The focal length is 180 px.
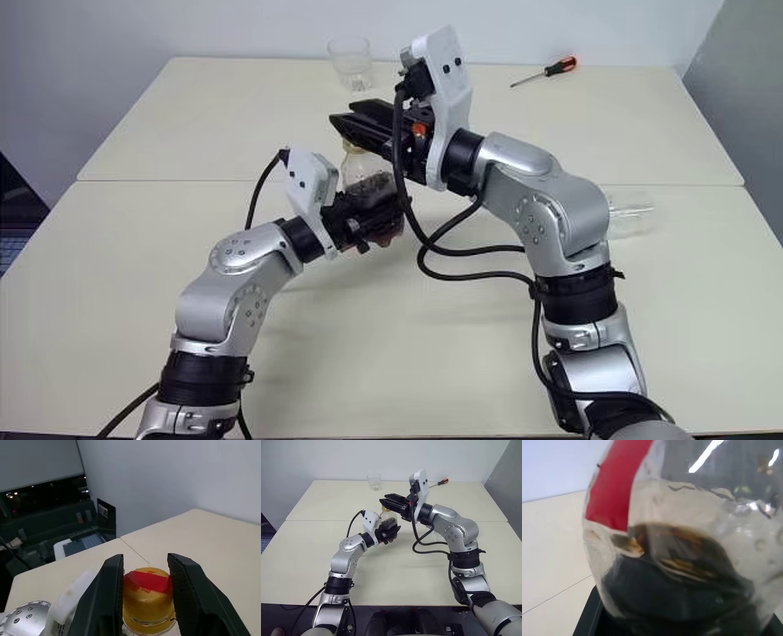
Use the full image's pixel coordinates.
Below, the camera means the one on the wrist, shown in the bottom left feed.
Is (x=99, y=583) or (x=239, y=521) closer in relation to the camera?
(x=99, y=583)

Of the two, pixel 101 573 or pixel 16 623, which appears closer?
pixel 101 573

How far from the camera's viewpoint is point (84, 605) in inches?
2.43

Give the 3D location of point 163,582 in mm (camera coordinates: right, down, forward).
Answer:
(16, 22, 87)

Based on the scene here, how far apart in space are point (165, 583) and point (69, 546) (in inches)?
38.79

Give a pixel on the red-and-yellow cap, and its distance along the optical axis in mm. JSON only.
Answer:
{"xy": [146, 600], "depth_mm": 81}

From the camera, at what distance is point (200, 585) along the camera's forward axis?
0.216 feet

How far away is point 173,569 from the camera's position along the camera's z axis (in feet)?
0.300

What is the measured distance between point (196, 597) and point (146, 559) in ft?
1.517

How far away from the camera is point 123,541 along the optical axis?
2.171 ft

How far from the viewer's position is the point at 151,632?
0.297 feet

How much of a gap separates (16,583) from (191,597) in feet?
2.002

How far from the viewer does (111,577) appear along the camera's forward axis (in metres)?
0.071

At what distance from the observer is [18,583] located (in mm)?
530

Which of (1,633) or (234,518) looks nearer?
(1,633)

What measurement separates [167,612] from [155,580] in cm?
1.6

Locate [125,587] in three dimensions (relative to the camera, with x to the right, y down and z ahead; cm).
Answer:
(-0.3, 2.4, 8.8)

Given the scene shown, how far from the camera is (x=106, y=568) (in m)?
0.077
